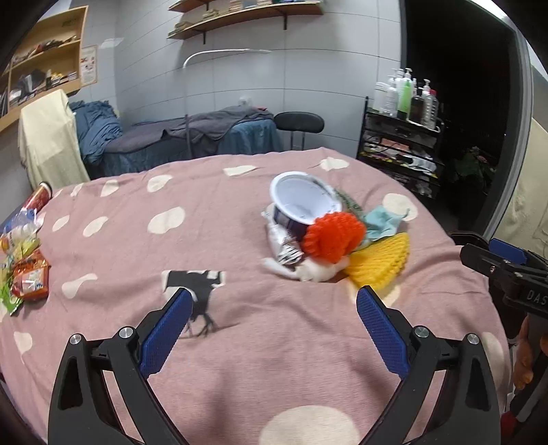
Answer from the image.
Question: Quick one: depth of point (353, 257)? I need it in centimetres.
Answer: 24.6

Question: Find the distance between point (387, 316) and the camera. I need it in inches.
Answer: 3.1

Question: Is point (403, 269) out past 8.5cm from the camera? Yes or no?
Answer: Yes

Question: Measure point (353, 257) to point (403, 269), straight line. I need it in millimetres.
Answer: 65

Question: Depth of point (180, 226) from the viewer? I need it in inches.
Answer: 11.5

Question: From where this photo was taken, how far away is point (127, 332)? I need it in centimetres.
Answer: 6.1

